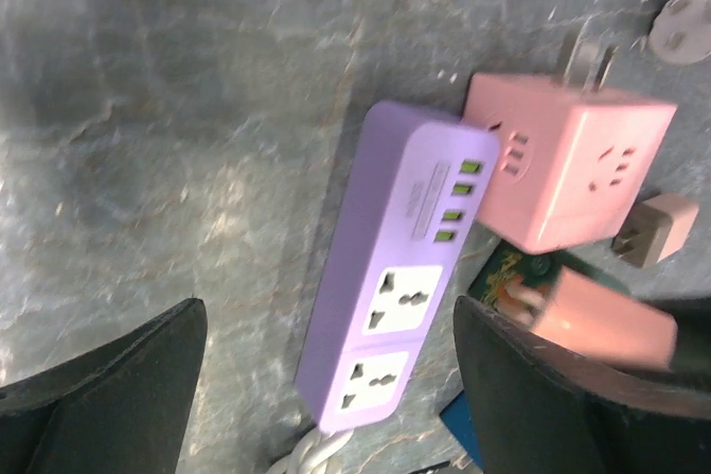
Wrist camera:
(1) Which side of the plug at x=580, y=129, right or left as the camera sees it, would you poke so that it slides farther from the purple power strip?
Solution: left
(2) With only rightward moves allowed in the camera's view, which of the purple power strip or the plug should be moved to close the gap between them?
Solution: the purple power strip
